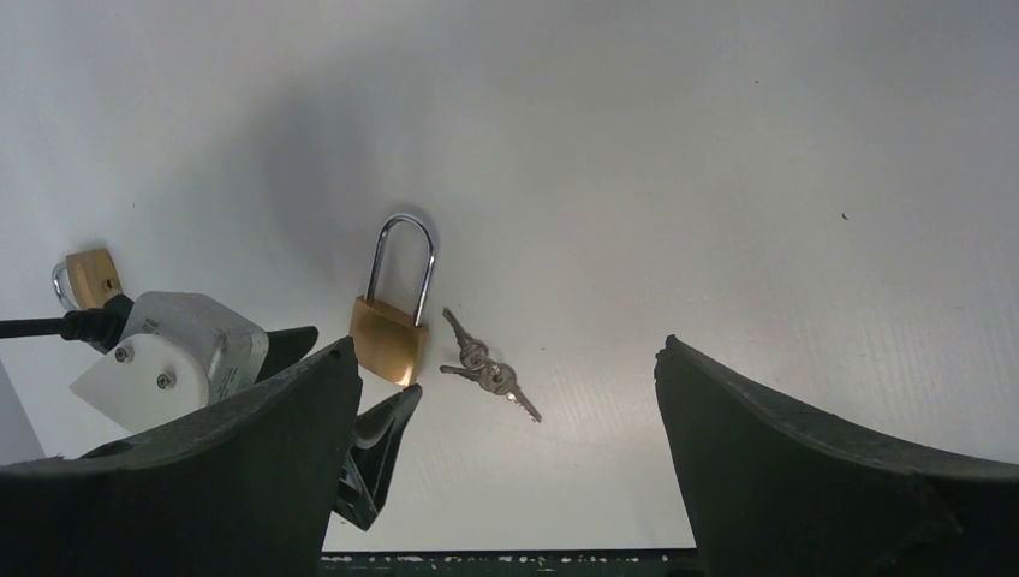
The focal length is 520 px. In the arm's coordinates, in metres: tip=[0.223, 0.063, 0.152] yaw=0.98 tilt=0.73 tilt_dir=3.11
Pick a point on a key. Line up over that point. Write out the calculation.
Key: at (472, 345)
Where the gripper would land: (627, 247)
Gap right in the image ≈ -0.095 m
Gap up in the image ≈ -0.072 m
Image right, in the arm's axes = (cos(yaw), sin(yaw)) = (cos(0.98), sin(0.98)) = (0.557, 0.830)
Image up, in the arm's axes = (-sin(yaw), cos(yaw)) = (-0.830, 0.557)
Move = gap right * image right + gap up * image up = -0.095 * (0.557, 0.830) + (-0.072) * (-0.830, 0.557) = (0.007, -0.119) m
New position = tip + move = (0.223, 0.063) + (0.007, -0.119) = (0.230, -0.056) m
Distance to move = sqrt(0.007^2 + (-0.119)^2) = 0.119 m
Lined up to begin with (within 0.02 m)? 0.119 >= 0.02, so no
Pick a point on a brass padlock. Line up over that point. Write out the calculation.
Brass padlock: at (387, 331)
Where the gripper would land: (627, 247)
Gap right in the image ≈ -0.152 m
Gap up in the image ≈ -0.067 m
Image right, in the arm's axes = (cos(yaw), sin(yaw)) = (cos(0.98), sin(0.98)) = (0.557, 0.830)
Image up, in the arm's axes = (-sin(yaw), cos(yaw)) = (-0.830, 0.557)
Move = gap right * image right + gap up * image up = -0.152 * (0.557, 0.830) + (-0.067) * (-0.830, 0.557) = (-0.029, -0.163) m
New position = tip + move = (0.223, 0.063) + (-0.029, -0.163) = (0.194, -0.100) m
Distance to move = sqrt((-0.029)^2 + (-0.163)^2) = 0.166 m
Lined up to begin with (within 0.02 m)? 0.166 >= 0.02, so no
